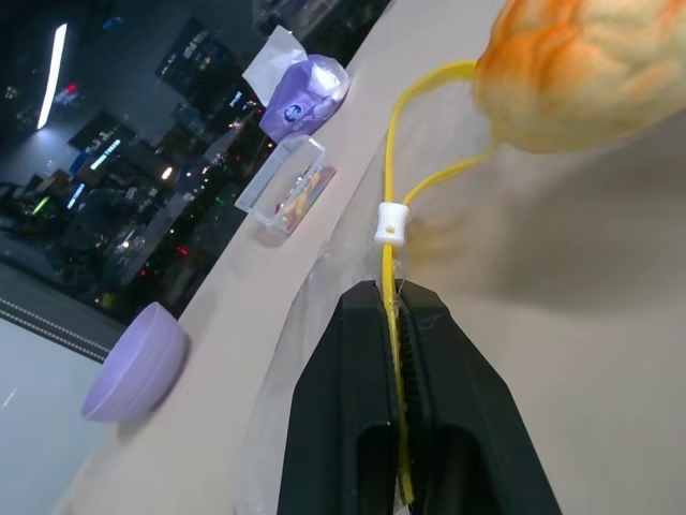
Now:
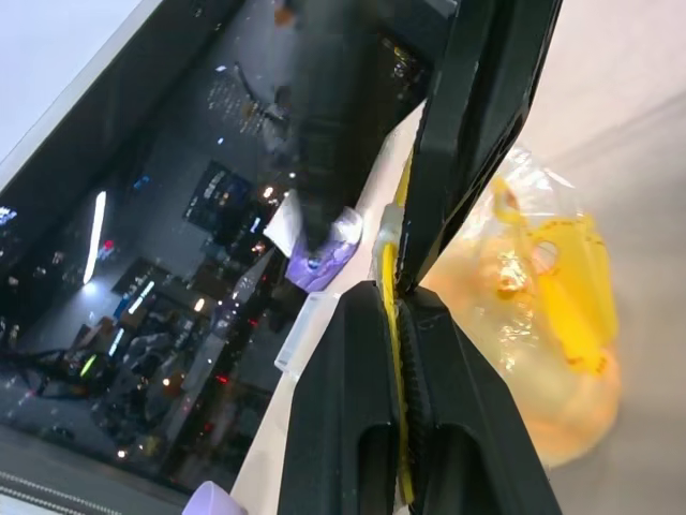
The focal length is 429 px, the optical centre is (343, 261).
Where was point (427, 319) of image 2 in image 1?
on the gripper
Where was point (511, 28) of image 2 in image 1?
moved
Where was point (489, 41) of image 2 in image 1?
moved
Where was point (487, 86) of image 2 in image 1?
moved
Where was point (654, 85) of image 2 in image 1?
out of view
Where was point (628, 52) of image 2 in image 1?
out of view
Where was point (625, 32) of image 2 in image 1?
out of view
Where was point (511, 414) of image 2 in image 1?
on the gripper
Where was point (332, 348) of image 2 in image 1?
on the gripper
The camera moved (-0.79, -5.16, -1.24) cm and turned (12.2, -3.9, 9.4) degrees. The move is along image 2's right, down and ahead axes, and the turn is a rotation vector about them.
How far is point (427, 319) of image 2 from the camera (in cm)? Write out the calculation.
In image 1: it moves with the camera, so can't triangulate
Depth ≈ 7.5 cm
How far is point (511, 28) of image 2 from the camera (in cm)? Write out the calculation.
In image 1: it moved, so can't triangulate
Depth ≈ 7.8 cm
